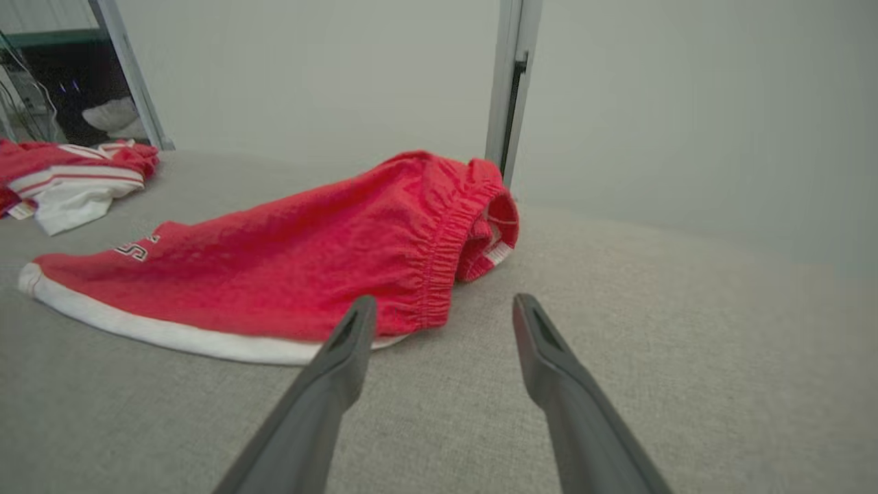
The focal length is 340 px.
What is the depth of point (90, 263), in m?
0.219
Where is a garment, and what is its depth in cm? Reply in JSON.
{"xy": [236, 287], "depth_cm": 22.7}
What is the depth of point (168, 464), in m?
0.151
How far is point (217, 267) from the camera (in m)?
0.227
